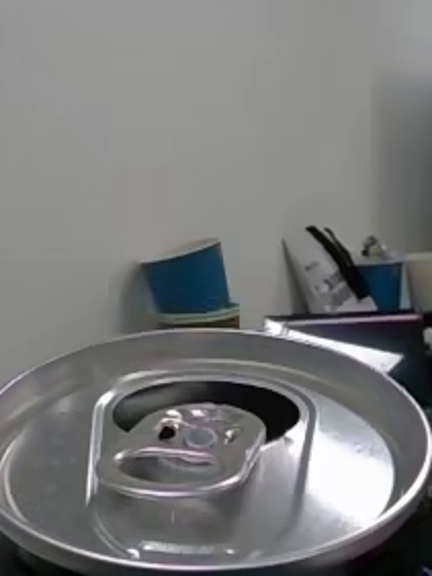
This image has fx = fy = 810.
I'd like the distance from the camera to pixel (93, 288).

5.9 feet

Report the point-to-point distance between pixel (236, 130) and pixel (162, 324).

2.2 feet

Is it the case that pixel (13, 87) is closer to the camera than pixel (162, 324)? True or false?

true

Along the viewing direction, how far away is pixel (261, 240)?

7.8 feet

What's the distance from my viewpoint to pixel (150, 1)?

6.4 feet

